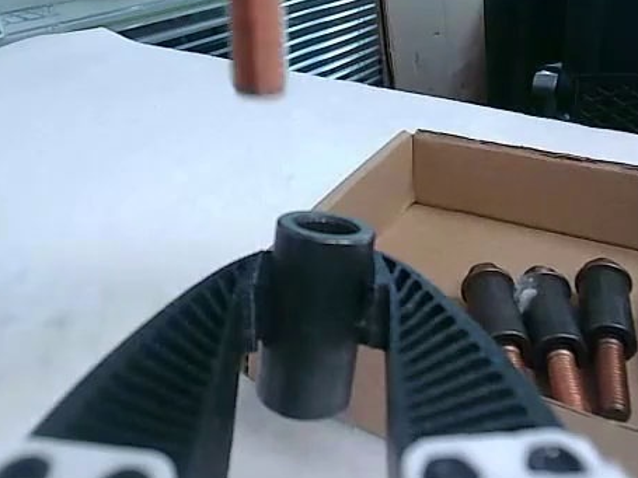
how big is the black sleeve lengthwise
Answer in cm. -> 4.0 centimetres
Is the black sleeve more than 5 centimetres in width? True or false? -> False
What's the depth to the black sleeve? Answer in cm. -> 11.8 centimetres
